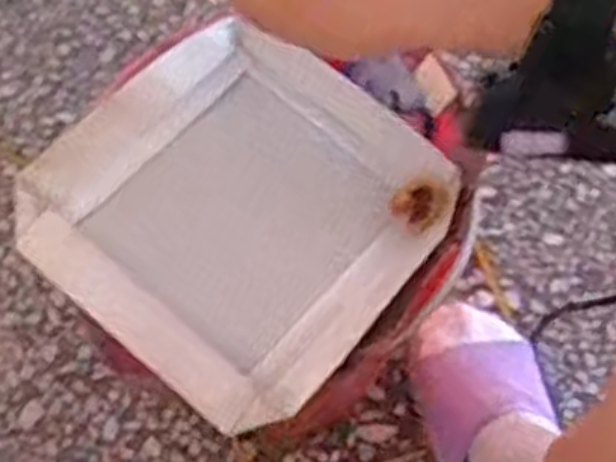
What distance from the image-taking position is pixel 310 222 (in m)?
0.656

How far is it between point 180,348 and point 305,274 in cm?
9.5

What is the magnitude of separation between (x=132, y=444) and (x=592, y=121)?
0.544m

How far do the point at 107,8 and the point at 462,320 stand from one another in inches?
18.56

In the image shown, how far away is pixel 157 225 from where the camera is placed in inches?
24.98

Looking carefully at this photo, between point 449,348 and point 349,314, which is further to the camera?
point 449,348

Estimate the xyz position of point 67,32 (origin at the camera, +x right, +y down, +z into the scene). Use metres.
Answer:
(-0.238, -0.197, 1.025)

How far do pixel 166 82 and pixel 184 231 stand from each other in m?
0.106

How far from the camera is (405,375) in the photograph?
880 millimetres

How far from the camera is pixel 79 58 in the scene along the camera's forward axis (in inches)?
39.91

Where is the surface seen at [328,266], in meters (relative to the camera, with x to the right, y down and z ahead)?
(0.012, 0.022, 0.638)

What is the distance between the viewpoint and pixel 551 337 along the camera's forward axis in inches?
35.55

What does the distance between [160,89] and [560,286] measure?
0.431 metres

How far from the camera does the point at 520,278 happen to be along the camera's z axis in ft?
3.055

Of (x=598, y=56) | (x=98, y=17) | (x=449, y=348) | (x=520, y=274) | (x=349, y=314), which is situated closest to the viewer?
(x=598, y=56)

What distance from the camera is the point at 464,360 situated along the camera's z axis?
83.7cm

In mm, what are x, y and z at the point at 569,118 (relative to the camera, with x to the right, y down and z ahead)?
(106, -45, 432)

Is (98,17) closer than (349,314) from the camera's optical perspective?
No

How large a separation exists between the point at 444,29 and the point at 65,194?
0.295 m

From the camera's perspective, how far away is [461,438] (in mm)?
828

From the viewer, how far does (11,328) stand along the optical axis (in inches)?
34.99

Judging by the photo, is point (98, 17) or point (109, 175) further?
point (98, 17)

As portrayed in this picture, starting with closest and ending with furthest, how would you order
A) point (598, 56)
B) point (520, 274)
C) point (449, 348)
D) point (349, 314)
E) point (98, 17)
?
1. point (598, 56)
2. point (349, 314)
3. point (449, 348)
4. point (520, 274)
5. point (98, 17)
